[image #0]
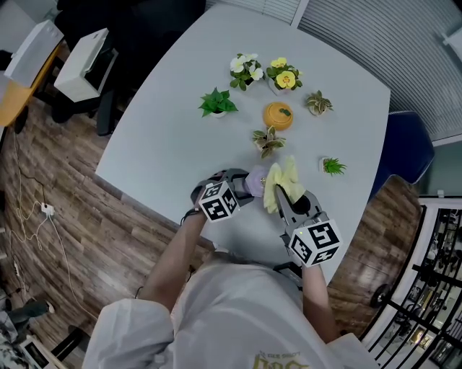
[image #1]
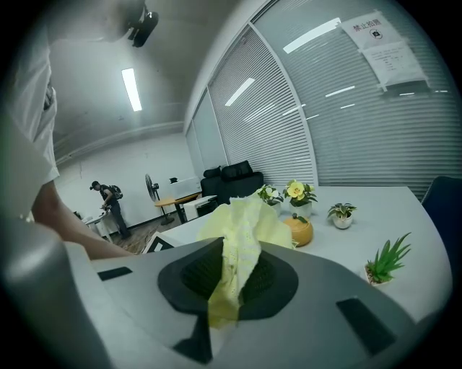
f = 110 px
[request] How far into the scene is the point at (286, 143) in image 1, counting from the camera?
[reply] 758 mm.
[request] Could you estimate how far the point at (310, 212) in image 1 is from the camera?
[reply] 356 mm.
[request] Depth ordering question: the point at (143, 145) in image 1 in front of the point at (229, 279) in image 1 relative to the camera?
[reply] No.
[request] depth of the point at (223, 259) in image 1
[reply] 94 mm.
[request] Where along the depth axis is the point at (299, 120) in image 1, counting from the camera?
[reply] 614 mm.
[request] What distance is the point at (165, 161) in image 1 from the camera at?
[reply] 3041 mm.
